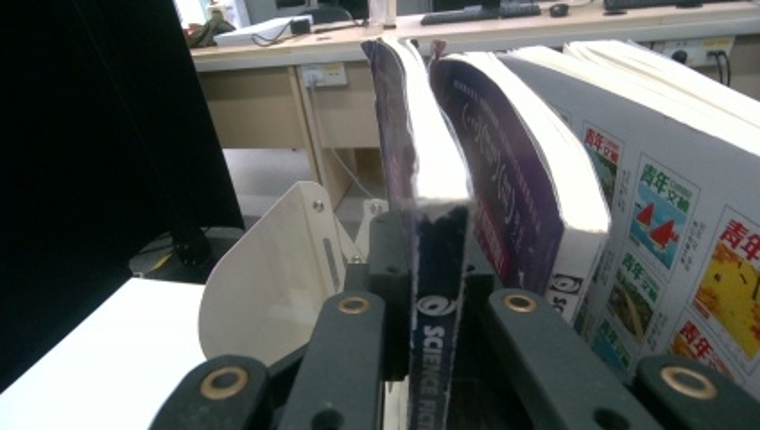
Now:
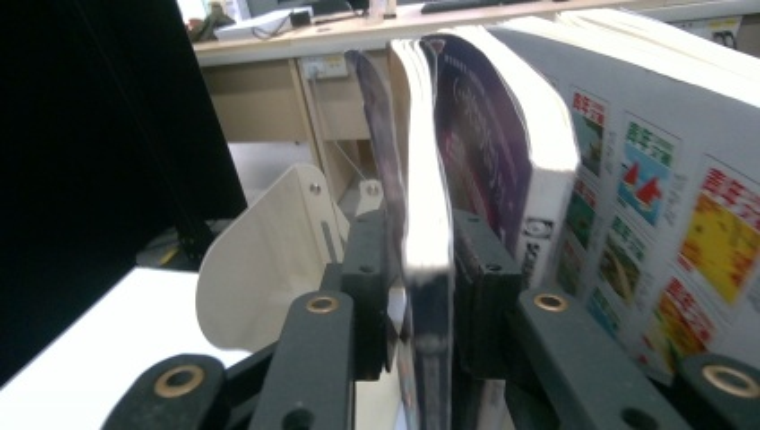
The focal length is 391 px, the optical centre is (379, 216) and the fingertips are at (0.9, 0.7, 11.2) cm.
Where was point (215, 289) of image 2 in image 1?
[220, 301]
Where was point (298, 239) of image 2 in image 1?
[299, 255]
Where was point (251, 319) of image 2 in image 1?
[253, 333]
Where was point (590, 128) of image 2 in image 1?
[603, 164]
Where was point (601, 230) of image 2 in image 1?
[611, 264]
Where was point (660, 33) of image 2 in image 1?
[674, 73]
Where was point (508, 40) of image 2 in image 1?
[518, 70]
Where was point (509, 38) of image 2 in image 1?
[520, 68]
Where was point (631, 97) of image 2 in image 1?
[648, 140]
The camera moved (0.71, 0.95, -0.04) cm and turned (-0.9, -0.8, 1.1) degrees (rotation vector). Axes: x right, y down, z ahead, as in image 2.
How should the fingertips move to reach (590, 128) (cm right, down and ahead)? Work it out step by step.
Same point in image 1: (603, 164)
Lens distortion: small
Without the rotation = (603, 164) rotated by (0.9, 0.8, -1.1) degrees = (610, 153)
Parallax in y = 153 − 128 = 25 px
Pixels from centre = 153 − 216 = -63 px
Depth = (focal length × move down − pixels from centre × move ahead) / parallax = (391 × 0.95 − (-63) × (-0.04)) / 25 = (371.45 − 2.52) / 25 = 368.93 / 25 = 14.8 cm
Right of the camera = (x − centre x) × depth / focal length = (590 − 379) × 14.8 / 391 = 8.0 cm
Down from the camera = (y − centre y) × depth / focal length = (128 − 216) × 14.8 / 391 = -3.3 cm
Offset = (right, down, depth) − fingertips = (8.0, -3.3, 14.8) − (0.9, 0.7, 11.2) = (7.1, -4.0, 3.6) cm
Would the fingertips close on that exact spot? no
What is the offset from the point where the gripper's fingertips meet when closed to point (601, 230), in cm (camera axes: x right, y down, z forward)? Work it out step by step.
Same point in image 1: (611, 264)
Lens distortion: small
Without the rotation = (611, 264) rotated by (0.9, 0.8, -1.1) degrees = (619, 254)
Parallax in y = 254 − 230 = 24 px
Pixels from centre = 254 − 216 = 38 px
Depth = (focal length × move down − pixels from centre × move ahead) / parallax = (391 × 0.95 − 38 × (-0.04)) / 24 = (371.45 − (-1.52)) / 24 = 372.97 / 24 = 15.5 cm
Right of the camera = (x − centre x) × depth / focal length = (601 − 379) × 15.5 / 391 = 8.8 cm
Down from the camera = (y − centre y) × depth / focal length = (230 − 216) × 15.5 / 391 = 0.6 cm
Offset = (right, down, depth) − fingertips = (8.8, 0.6, 15.5) − (0.9, 0.7, 11.2) = (7.9, -0.1, 4.3) cm
Would the fingertips close on that exact spot? no
